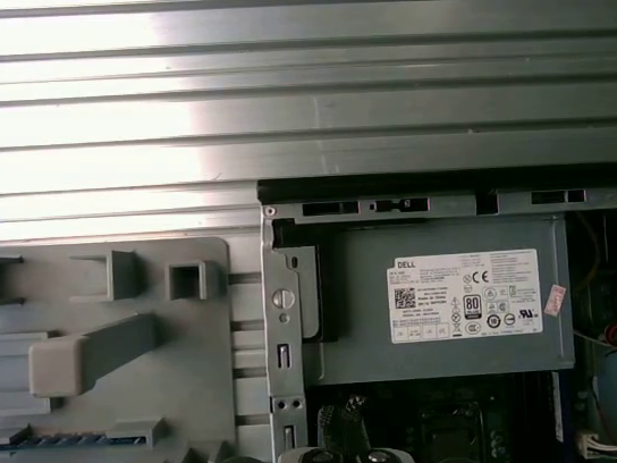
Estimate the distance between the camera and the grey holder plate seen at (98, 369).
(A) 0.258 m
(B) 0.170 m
A
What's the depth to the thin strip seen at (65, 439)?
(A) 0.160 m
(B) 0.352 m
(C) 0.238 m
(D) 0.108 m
B
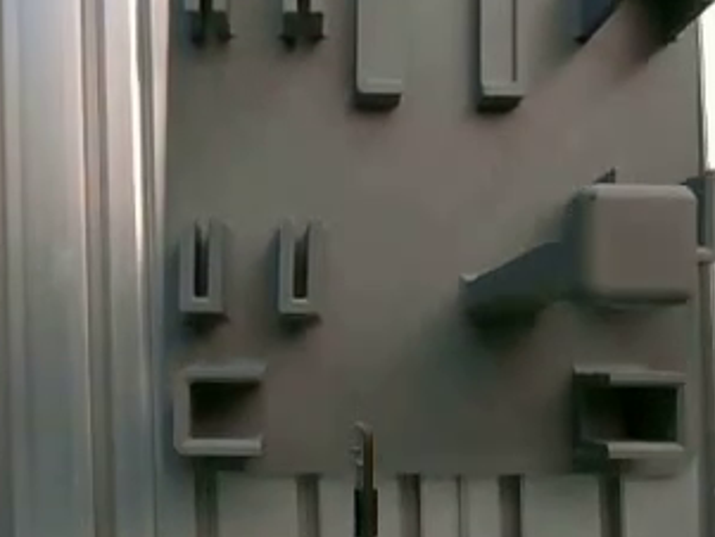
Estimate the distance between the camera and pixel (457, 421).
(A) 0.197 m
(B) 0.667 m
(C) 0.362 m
C
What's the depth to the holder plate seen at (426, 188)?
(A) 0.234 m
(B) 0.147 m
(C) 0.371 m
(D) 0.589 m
C
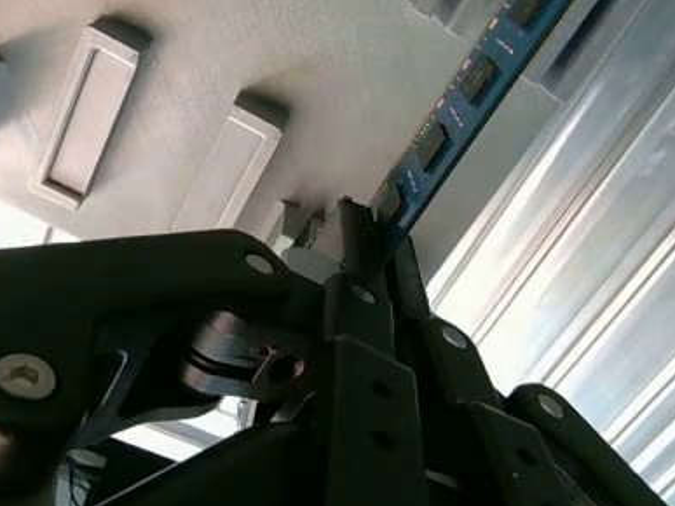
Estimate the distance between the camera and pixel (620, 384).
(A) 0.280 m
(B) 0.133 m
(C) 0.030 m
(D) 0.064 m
A
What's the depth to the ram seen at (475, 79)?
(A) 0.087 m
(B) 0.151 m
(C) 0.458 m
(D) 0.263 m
B
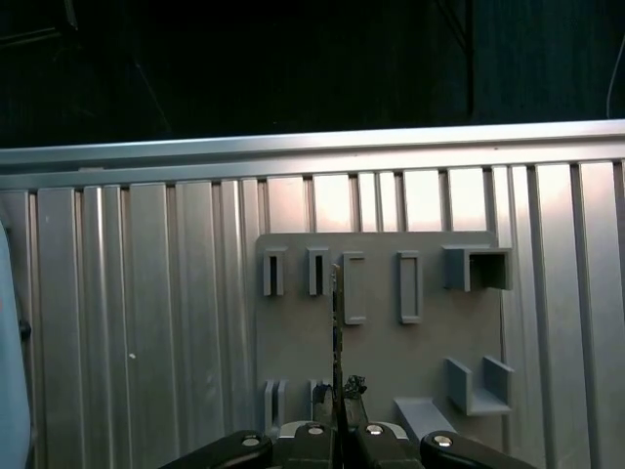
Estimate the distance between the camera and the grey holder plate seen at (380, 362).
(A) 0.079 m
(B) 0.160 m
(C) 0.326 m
C
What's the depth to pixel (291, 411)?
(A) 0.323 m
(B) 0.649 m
A
